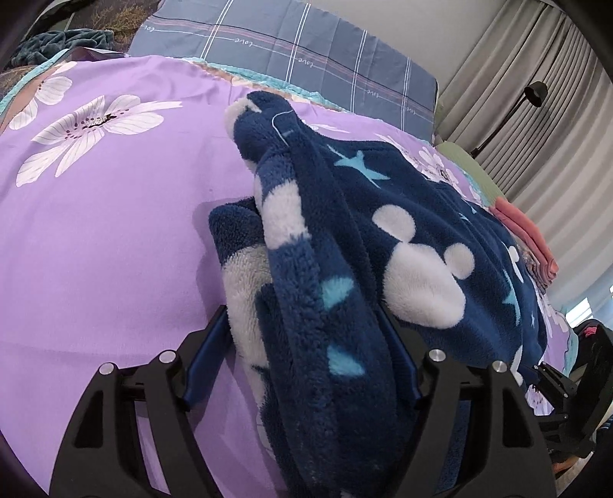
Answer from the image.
Nearer to camera: the surface at <233, 200>, or the surface at <268, 198>?
the surface at <268, 198>

Estimate depth: the surface at <469, 357>. (in cm)
about 9.6 centimeters

I'd like the distance from the camera to the surface at <238, 129>. (in cm)
about 10.2 centimeters

Report the point-to-point distance between the surface at <469, 357> and the surface at <238, 129>. (in cm)
about 17.0 centimeters

Measure the surface at <203, 182> to the surface at <233, 200>, straight line. (in cm)
about 2.9 centimeters

